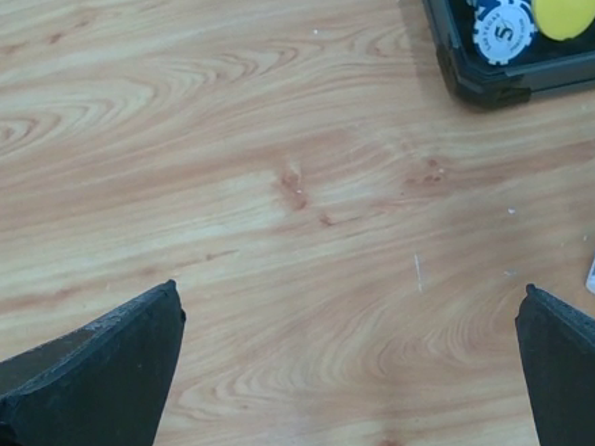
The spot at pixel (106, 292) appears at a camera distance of 14.8 in.
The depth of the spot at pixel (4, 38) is 17.4 in.
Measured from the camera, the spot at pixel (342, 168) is 15.0 in away.
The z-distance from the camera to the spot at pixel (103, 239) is 15.2 in.
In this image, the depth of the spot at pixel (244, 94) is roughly 16.0 in.
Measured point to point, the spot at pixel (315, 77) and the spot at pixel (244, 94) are 1.9 in apart.
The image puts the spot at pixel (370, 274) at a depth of 14.0 in.
